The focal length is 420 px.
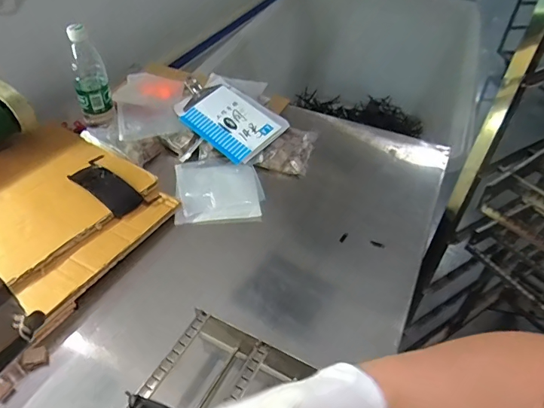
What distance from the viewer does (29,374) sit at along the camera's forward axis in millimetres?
541

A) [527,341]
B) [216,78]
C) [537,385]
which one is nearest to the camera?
[537,385]

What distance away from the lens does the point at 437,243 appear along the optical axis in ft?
2.694

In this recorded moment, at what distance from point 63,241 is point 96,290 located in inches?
3.99

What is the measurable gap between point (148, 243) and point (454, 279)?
0.678m

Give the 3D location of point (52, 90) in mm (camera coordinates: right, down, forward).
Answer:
(-587, -303, 1132)

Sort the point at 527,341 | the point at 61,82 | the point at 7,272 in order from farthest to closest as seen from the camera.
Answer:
the point at 61,82 → the point at 7,272 → the point at 527,341

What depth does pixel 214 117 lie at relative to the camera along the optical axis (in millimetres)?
882

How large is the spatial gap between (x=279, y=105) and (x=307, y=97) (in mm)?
1461

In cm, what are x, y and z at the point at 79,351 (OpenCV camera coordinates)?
(-26.0, 19.9, 57.3)

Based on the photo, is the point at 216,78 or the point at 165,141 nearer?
the point at 165,141

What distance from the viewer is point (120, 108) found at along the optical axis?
2.995 feet

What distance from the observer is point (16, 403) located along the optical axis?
0.524m

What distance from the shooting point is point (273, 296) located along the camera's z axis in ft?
2.137

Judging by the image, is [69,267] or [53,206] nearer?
[69,267]

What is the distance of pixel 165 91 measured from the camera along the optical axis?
3.324ft

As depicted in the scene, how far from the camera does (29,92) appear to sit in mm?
1110

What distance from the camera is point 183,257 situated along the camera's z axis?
708mm

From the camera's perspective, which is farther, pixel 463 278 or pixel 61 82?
pixel 61 82

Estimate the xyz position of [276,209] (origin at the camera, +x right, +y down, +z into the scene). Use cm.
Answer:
(0.9, 1.0, 76.8)

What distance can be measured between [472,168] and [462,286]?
412 mm

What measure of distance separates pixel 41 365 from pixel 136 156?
42.4cm

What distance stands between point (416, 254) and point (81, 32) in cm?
73.3
